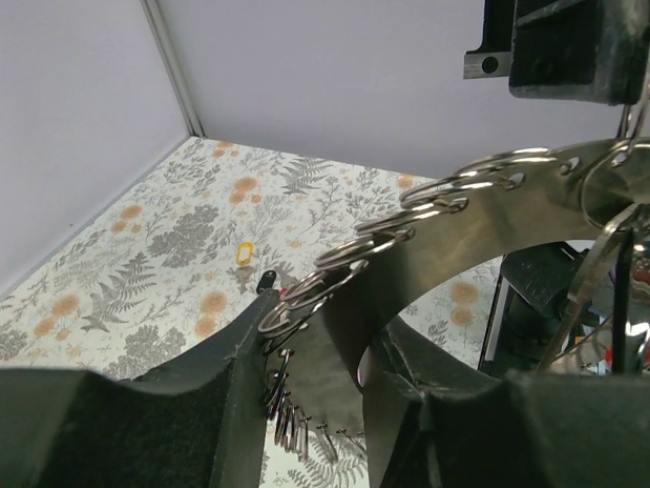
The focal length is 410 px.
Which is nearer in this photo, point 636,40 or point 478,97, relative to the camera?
point 636,40

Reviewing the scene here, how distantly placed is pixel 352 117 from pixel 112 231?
0.493m

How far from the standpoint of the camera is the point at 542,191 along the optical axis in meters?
0.090

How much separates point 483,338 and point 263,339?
18.41 inches

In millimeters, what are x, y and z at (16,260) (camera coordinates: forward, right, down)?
(686, -523, 28)

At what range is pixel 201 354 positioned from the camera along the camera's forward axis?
0.087 m

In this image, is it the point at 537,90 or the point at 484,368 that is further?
the point at 484,368

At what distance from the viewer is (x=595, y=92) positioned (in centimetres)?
8.3

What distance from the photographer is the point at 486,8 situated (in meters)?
0.158

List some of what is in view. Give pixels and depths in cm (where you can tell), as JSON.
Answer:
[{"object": "yellow-headed key", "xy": [244, 251], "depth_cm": 66.4}, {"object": "black-headed key", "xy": [267, 279], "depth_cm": 61.1}, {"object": "band", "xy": [493, 223]}]

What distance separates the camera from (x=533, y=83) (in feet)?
0.424

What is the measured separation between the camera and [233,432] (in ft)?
0.257

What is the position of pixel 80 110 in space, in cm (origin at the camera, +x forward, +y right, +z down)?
(72.7, -43.7, -23.7)

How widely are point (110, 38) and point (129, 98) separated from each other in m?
0.108

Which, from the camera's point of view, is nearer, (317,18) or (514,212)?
(514,212)

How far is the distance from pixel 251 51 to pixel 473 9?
1.336ft

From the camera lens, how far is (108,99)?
30.39 inches

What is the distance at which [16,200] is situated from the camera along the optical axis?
0.664 m
